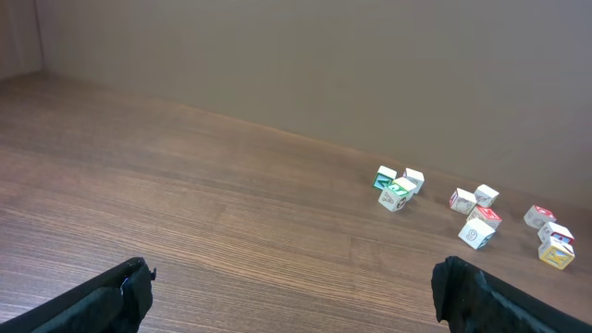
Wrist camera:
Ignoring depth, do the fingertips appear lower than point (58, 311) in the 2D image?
no
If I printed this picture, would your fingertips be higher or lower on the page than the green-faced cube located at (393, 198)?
lower
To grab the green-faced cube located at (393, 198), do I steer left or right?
right
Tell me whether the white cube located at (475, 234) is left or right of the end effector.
right
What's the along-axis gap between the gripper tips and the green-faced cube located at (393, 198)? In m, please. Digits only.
0.316
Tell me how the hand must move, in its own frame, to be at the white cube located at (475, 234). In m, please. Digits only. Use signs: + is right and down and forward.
(0.254, 0.198, 0.266)
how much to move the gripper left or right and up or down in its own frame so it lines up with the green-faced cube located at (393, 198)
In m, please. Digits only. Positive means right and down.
(0.147, 0.170)
